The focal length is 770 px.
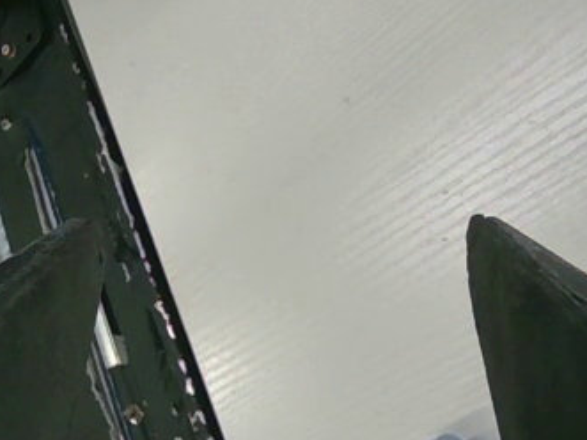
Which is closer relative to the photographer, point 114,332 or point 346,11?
point 346,11

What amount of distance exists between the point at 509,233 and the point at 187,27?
0.348 metres

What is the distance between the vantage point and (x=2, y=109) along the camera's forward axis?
550mm

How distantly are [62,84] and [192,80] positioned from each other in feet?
0.396

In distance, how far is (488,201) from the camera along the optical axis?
1.073ft

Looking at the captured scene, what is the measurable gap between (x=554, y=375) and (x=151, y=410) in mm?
368

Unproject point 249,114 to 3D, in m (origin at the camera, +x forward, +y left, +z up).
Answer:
(0.411, 0.024, 0.058)

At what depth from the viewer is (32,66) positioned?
53.1 centimetres

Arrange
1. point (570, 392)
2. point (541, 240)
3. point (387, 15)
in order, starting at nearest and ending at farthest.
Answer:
point (570, 392) → point (541, 240) → point (387, 15)

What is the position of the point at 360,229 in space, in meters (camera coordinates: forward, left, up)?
(0.365, -0.032, -0.004)

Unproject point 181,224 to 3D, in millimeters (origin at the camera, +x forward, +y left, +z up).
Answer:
(438, 64, -2)

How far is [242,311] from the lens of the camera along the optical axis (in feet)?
1.335

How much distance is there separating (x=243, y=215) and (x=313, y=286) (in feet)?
0.190

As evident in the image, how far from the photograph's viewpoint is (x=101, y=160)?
18.93 inches

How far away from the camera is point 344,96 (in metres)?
0.374

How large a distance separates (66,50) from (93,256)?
1.326 ft

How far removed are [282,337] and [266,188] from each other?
0.076 meters

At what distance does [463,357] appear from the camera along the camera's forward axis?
331 millimetres

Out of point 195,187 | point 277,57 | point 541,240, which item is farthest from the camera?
point 195,187

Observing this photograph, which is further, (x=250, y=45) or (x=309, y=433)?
(x=250, y=45)

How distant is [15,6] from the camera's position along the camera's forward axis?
1.764ft

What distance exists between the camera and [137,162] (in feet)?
1.521

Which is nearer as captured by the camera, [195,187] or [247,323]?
[247,323]
